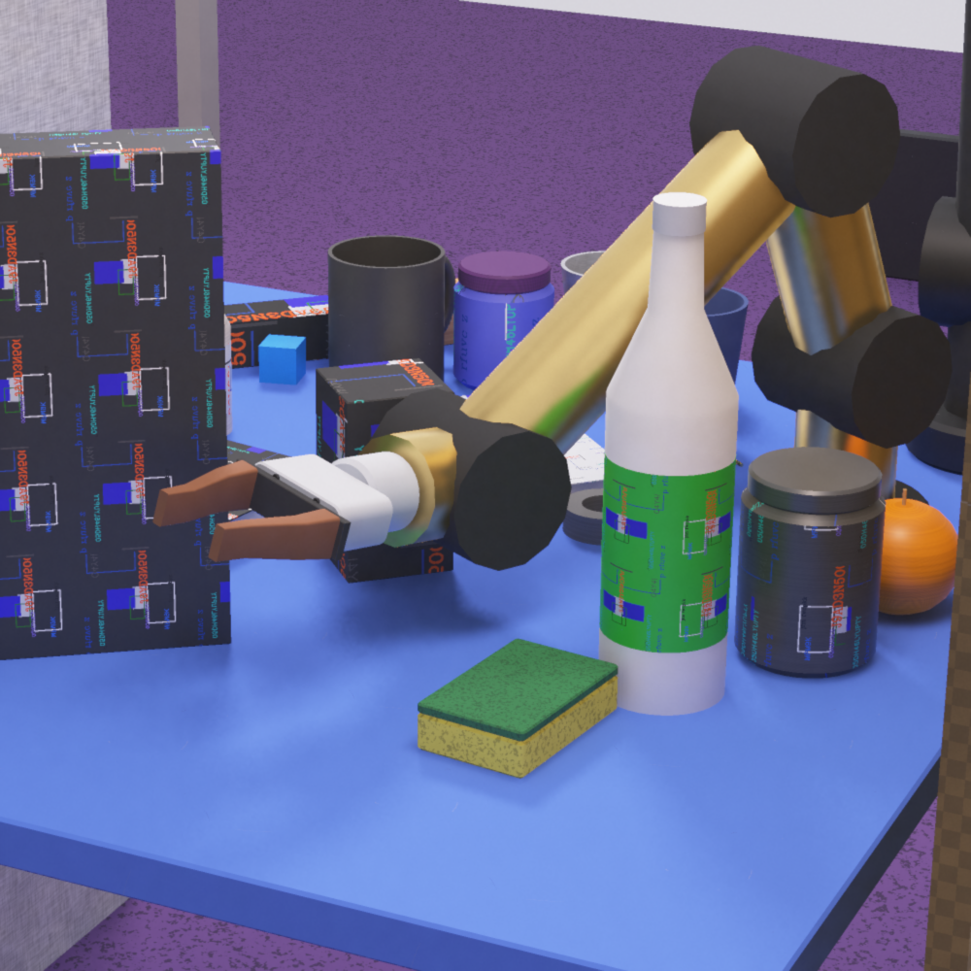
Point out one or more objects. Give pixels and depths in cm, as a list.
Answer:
- jar (496, 309): 214.7 cm
- bottle (669, 486): 159.4 cm

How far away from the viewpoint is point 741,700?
1666mm

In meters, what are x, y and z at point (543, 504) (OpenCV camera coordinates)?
(0.036, 0.012, 1.732)

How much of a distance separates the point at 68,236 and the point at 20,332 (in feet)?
0.210

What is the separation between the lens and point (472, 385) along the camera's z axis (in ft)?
7.143

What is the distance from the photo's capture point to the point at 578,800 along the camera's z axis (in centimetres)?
154.4

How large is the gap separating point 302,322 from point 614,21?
14.819ft

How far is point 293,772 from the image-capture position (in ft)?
5.155

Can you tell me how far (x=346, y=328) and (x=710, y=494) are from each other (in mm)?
608

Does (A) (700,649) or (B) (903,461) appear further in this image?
(B) (903,461)

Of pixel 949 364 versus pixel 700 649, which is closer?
pixel 700 649

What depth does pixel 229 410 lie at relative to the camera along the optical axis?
2.080 m

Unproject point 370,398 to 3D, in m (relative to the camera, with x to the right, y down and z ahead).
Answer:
(-0.073, -0.055, 1.787)

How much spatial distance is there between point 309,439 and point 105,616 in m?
0.398

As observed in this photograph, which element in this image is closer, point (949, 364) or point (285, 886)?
point (285, 886)

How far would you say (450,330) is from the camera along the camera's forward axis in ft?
7.496

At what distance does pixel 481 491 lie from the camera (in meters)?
1.699

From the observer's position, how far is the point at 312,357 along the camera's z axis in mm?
2246
